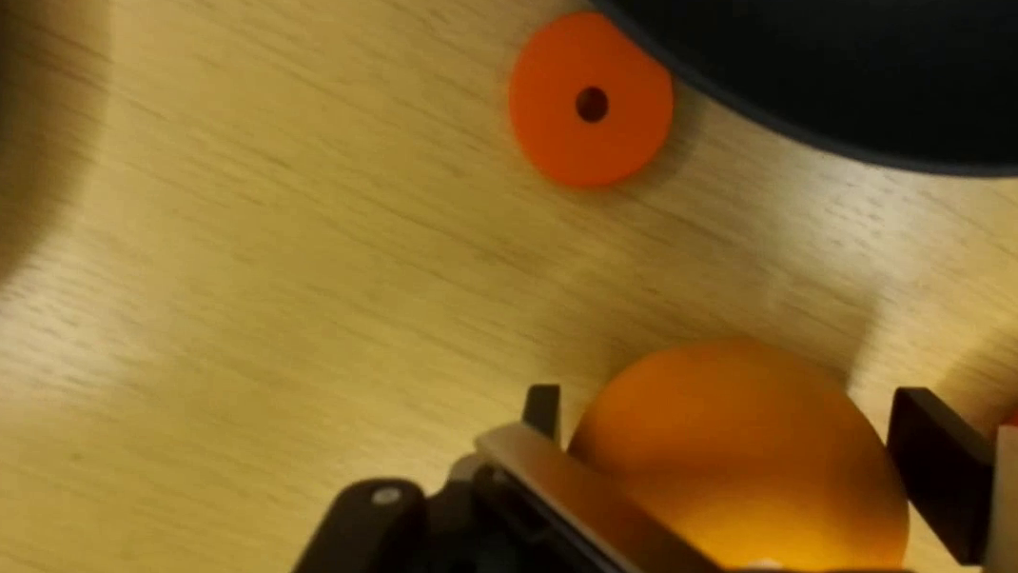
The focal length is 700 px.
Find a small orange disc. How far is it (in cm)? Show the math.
Location: (593, 101)
Opposite edges: (522, 51), (649, 160)
Span in pixels = sqrt((649 - 522)^2 + (160 - 51)^2) = 167 px
Actual span ≈ 3.6 cm
Distance from the camera = focal length * actual span / span in pixels = 700 * 3.6 / 167 = 15.1 cm
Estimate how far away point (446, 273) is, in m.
0.176
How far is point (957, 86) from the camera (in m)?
0.142
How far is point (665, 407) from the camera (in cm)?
14.5
